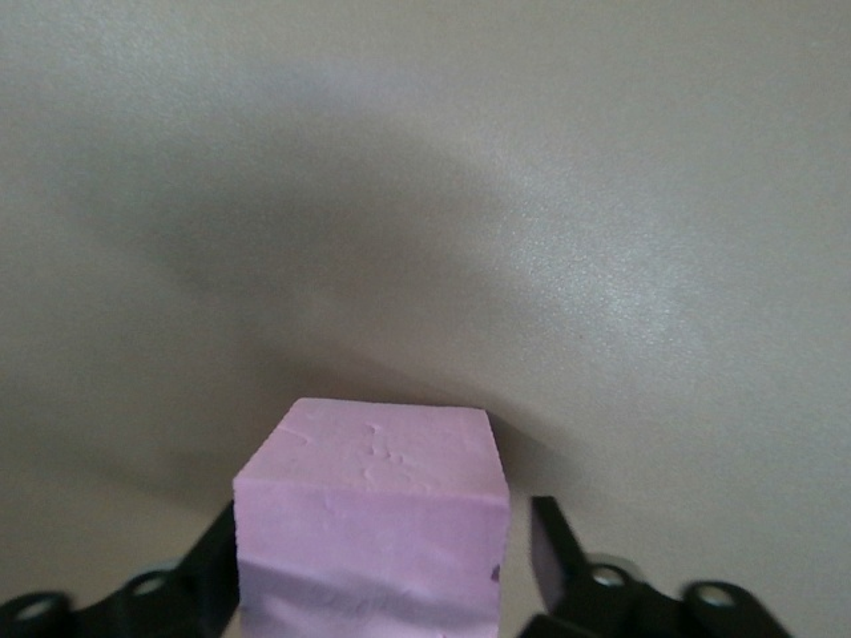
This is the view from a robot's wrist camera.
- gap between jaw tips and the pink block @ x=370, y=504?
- 57 millimeters
